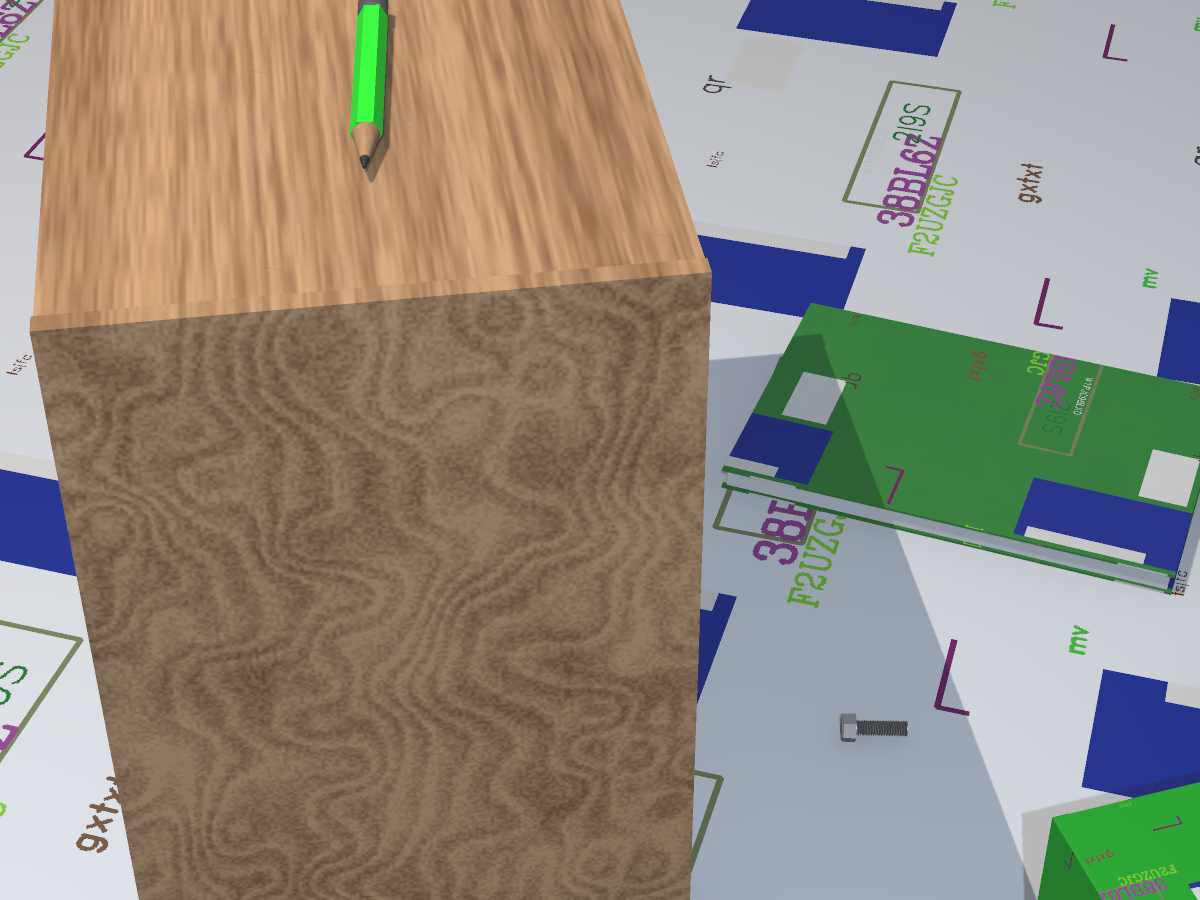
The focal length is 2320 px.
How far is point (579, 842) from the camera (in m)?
0.748
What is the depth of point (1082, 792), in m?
0.835
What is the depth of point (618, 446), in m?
0.647
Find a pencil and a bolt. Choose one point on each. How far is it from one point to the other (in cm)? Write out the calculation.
Pencil: at (369, 77), depth ≈ 67.8 cm
Bolt: at (869, 727), depth ≈ 85.2 cm
Difference across the image ≈ 26.8 cm
Depth difference = 85.2 − 67.8 = 17.4 cm
Distance = √(difference across the image² + depth difference²) = √(26.8² + 17.4²) = 32.0 cm
